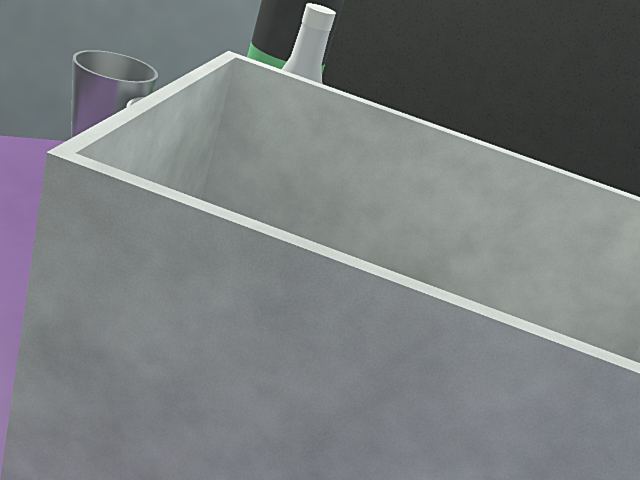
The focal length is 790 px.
further back: the point at (65,343) or the point at (388,86):
the point at (388,86)
nearest pick (the point at (533,52), the point at (467,418)):
the point at (467,418)
viewer distance to the point at (341,53):
154.1 inches
farther one between the point at (473,271) and the point at (143,378):
the point at (473,271)
Euclidean distance the point at (65,343) to the point at (467,418):
8.0 inches
